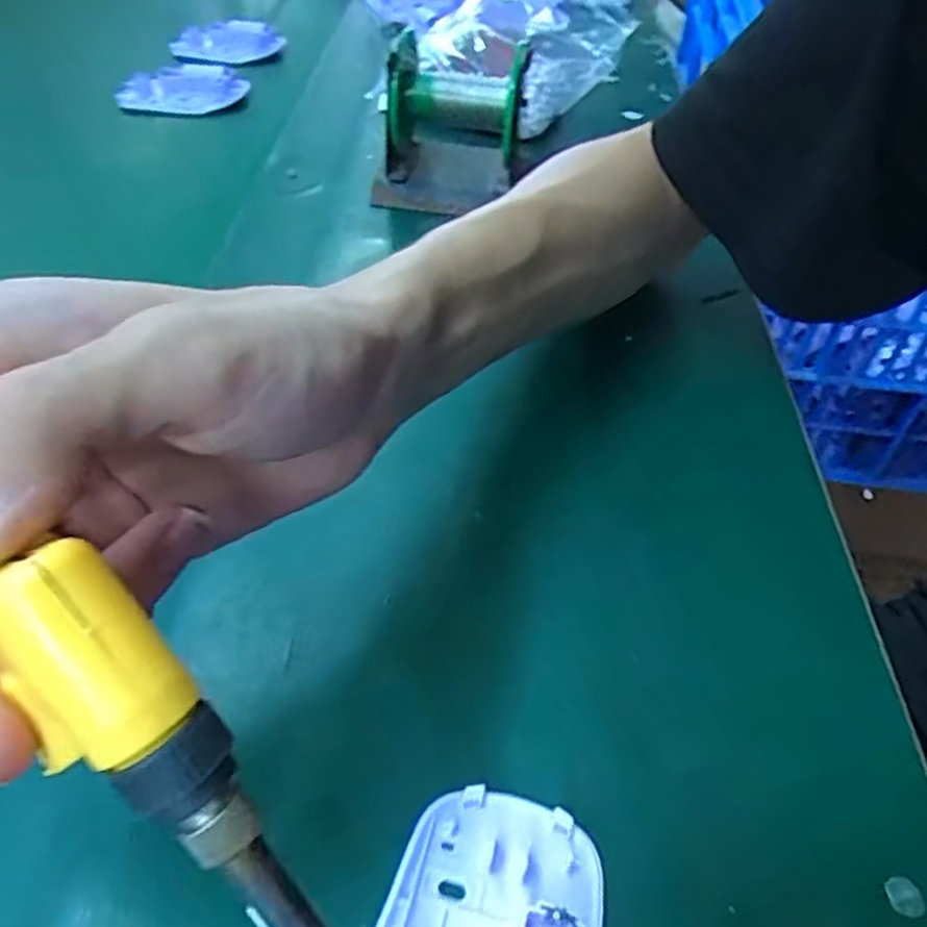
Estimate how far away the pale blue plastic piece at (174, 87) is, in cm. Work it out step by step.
Edges: (117, 91), (249, 90)
Physical span ≈ 10.0 cm
Apparent span = √((249 - 117)² + (91 - 90)²) = 132 px
Focal length ≈ 760 px
Distance = focal length · physical span / apparent span = 760 · 10.0 / 132 = 57.6 cm
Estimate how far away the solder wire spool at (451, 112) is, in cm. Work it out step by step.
Edges: (403, 30), (403, 182)
Physical span ≈ 9.4 cm
Apparent span = 182 - 30 = 152 px
Distance = focal length · physical span / apparent span = 760 · 9.4 / 152 = 47.0 cm
